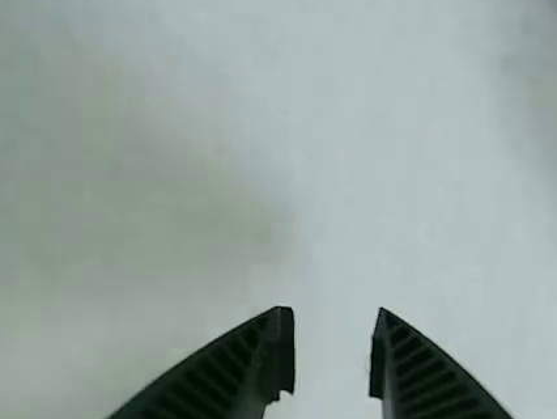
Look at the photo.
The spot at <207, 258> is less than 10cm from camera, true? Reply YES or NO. NO
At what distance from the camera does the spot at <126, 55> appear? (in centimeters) approx. 17.1cm
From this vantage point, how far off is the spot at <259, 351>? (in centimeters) approx. 11.7cm
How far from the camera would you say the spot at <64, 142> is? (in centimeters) approx. 17.1cm
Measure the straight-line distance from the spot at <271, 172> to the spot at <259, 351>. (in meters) approx. 0.067m
